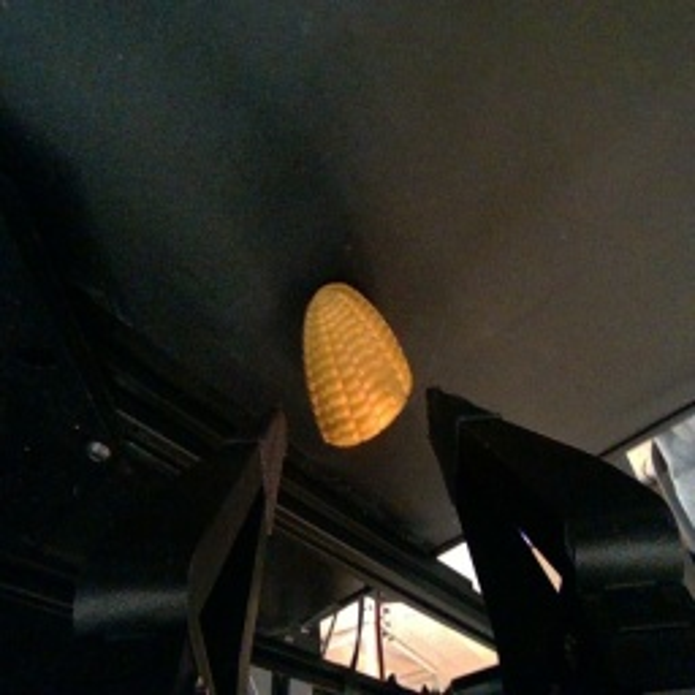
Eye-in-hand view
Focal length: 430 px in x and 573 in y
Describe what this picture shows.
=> A yellow piece of corn, possibly a toy, lies on a dark surface in front of the two black jaws of a gripper, with bright openings in the background near the bottom and right.
Say the depth of the surface at <468, 199>. (Unit: centimeters) Just the number.
=> 14.5
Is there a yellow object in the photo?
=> Yes, there is a yellow object near the middle of the photo.
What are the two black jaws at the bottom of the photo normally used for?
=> They are normally used for gripping and picking up objects.
Work out how far the surface at <161, 85> is from the camera's viewpoint. (Unit: centimeters) Just the number.
=> 12.1
depth from camera for the point seen at <517, 191>
(Unit: centimeters) Just the number.
=> 14.3
